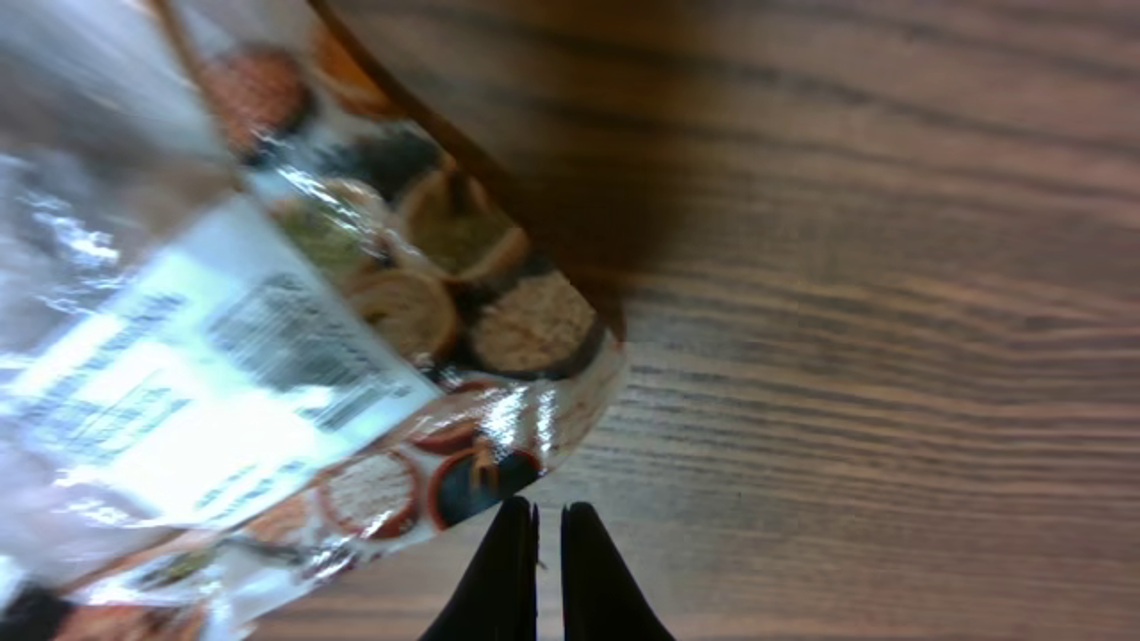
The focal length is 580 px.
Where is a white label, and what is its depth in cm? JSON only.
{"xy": [223, 383], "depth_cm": 8.2}
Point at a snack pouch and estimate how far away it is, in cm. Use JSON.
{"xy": [310, 364], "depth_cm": 8.2}
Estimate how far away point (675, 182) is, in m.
0.094
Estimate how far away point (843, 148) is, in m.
0.090
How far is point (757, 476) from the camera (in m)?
0.123
